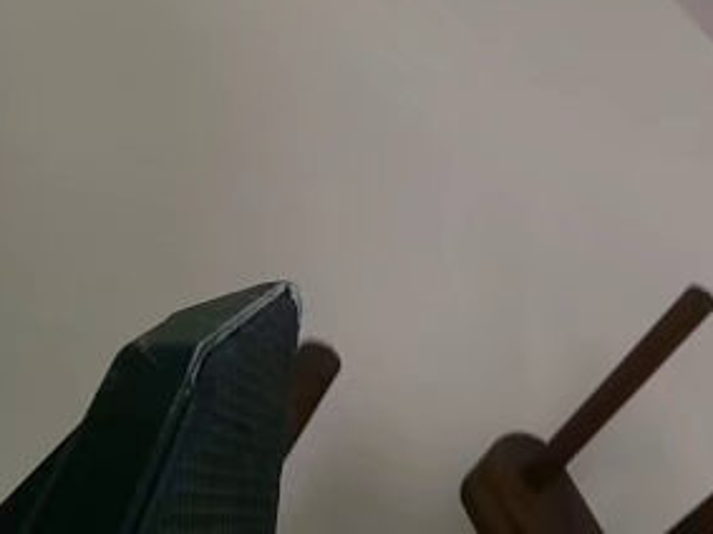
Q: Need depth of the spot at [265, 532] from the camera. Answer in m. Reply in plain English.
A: Looking through the camera, the spot at [265, 532] is about 0.09 metres away.
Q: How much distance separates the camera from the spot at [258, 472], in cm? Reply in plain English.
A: The camera sees the spot at [258, 472] at a depth of 9 centimetres.
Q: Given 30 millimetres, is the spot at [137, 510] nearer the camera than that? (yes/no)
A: No
